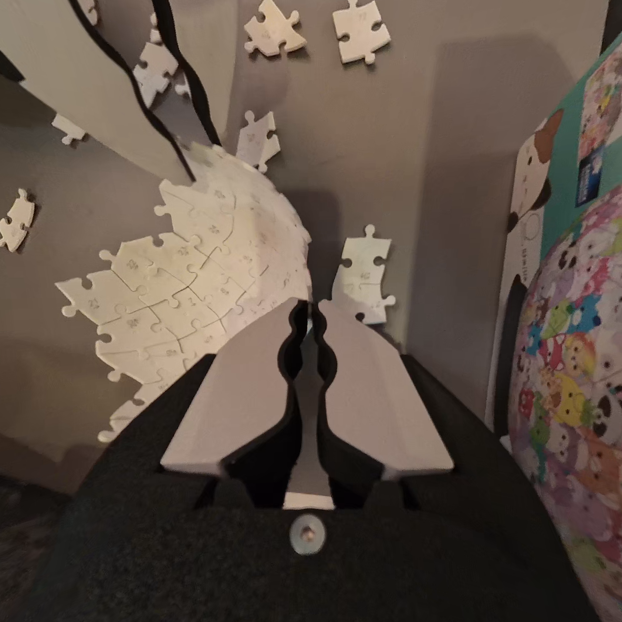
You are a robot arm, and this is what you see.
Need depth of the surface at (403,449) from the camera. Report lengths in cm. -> Approx. 6.5 cm
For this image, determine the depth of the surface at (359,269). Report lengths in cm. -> Approx. 17.9 cm
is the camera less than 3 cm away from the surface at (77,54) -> No
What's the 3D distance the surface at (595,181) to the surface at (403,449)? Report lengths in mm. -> Approx. 110 mm
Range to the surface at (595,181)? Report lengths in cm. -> Approx. 10.1 cm
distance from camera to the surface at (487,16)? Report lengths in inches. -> Approx. 6.7 in
